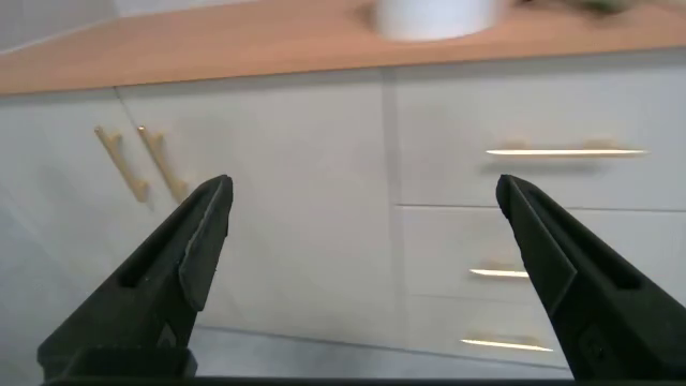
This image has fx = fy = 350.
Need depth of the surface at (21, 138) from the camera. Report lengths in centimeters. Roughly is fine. Estimated at 60 centimeters.
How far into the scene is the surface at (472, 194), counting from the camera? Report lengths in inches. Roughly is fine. That's 19 inches.
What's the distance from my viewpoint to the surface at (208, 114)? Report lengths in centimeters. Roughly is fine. About 49 centimeters.
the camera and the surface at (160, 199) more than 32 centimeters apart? yes
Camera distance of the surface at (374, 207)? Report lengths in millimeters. That's 546 millimeters.
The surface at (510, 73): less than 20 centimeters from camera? no
